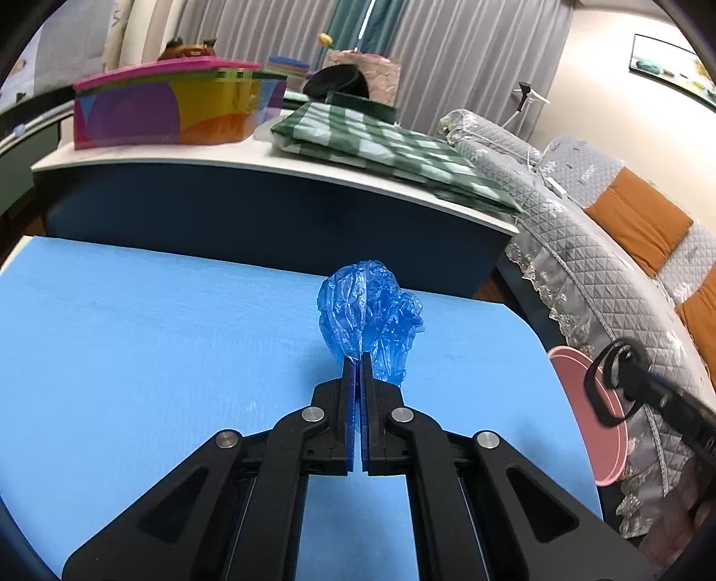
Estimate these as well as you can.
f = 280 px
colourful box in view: Yes
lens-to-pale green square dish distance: No pale green square dish visible
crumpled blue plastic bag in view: Yes
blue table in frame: Yes
